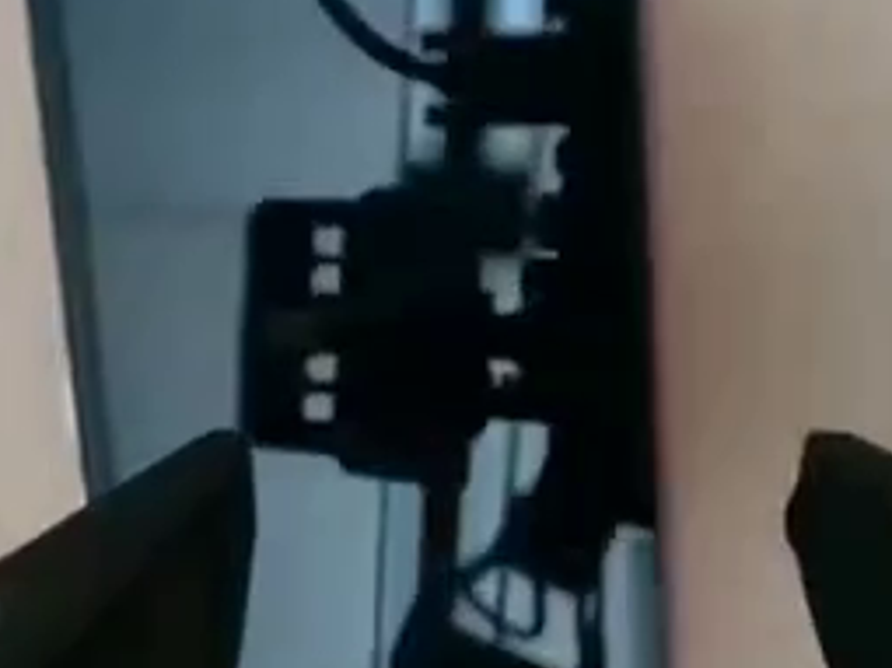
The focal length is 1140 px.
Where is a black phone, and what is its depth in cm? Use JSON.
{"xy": [344, 169], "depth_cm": 13.7}
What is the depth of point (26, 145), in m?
0.146
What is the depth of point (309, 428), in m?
0.142
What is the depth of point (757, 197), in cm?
13.2
